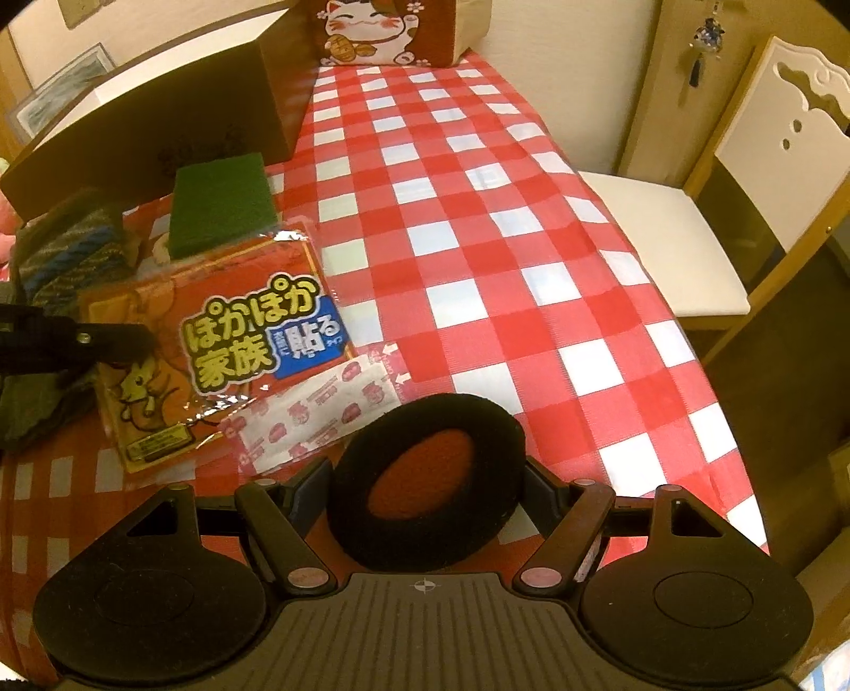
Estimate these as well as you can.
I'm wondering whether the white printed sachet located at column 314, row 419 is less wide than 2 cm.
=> No.
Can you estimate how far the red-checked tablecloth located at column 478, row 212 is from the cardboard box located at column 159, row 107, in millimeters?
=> 270 mm.
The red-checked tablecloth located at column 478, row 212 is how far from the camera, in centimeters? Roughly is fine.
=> 24 cm.
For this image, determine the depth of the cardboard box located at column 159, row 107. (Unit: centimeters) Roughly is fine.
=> 21 cm.
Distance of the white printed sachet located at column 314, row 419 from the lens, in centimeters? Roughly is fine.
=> 17 cm.
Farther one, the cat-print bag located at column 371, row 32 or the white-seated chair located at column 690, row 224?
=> The white-seated chair.
